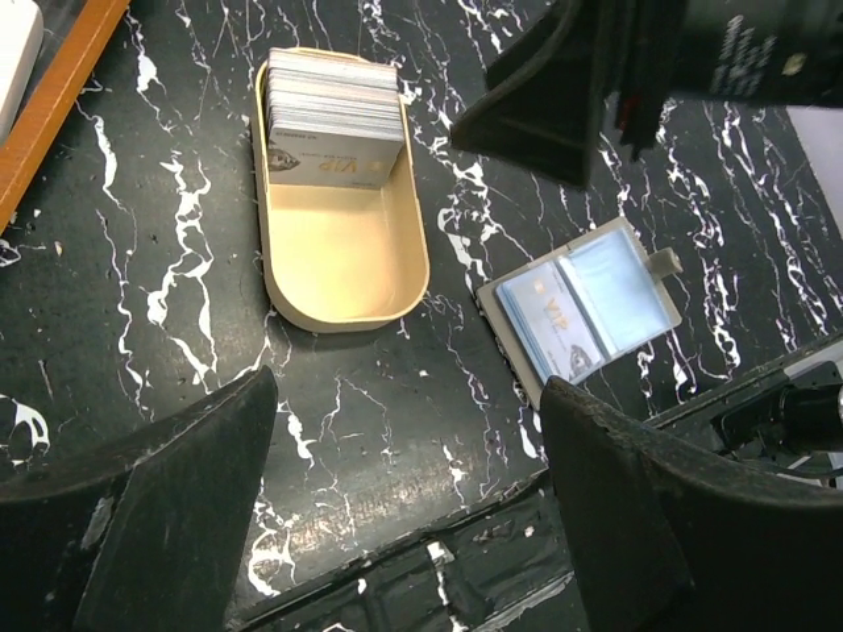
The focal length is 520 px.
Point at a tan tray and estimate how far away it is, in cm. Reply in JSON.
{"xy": [347, 266], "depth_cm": 36.0}
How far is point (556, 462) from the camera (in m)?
0.13
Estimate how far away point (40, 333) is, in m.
0.28
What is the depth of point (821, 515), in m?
0.05
